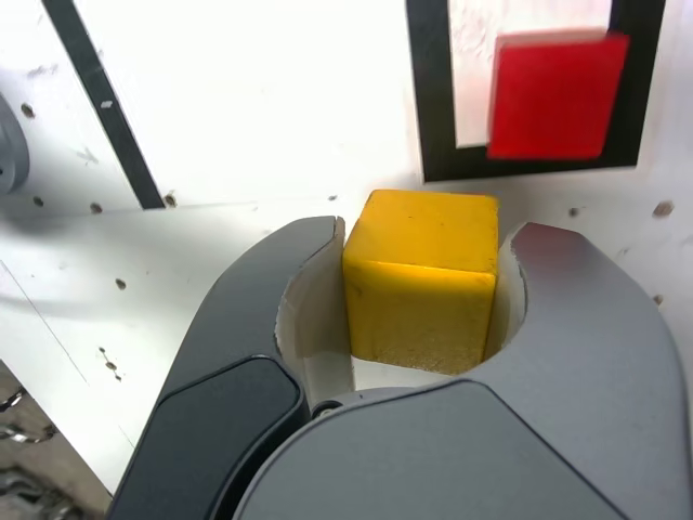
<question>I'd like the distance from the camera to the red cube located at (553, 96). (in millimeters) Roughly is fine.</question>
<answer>151</answer>
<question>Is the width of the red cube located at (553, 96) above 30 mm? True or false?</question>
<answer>true</answer>
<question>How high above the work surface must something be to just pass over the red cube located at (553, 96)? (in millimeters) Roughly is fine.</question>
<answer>41</answer>
